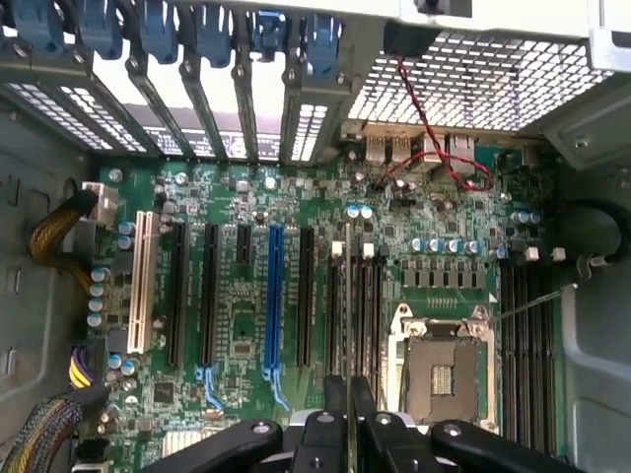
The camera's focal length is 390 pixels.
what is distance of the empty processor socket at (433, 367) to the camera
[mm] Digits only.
264
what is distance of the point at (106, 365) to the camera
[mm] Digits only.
238
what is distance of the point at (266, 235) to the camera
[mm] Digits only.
261
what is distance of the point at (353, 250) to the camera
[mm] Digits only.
254
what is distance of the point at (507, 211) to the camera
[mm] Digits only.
282
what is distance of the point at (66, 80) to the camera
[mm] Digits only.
154
